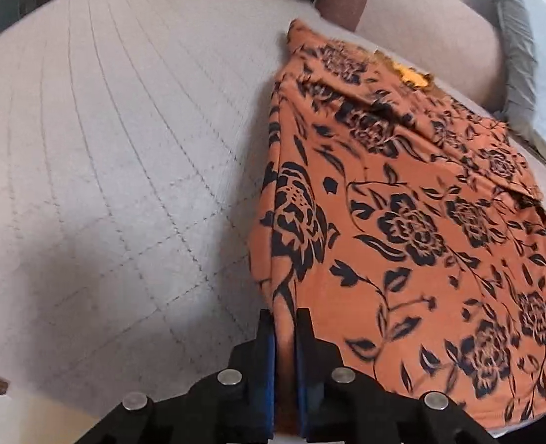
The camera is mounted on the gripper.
What is the distance between the camera and the point at [102, 269]?

15.9 cm

Next, the distance between the point at [212, 6] and the point at [218, 7].

1.0 cm

the depth at the point at [212, 6]?

40.5 cm

How far away from the viewer does the point at [390, 206] sit?

24.8 cm

Which is closer to the camera if you compare the point at [99, 382] and the point at [521, 102]?

the point at [99, 382]

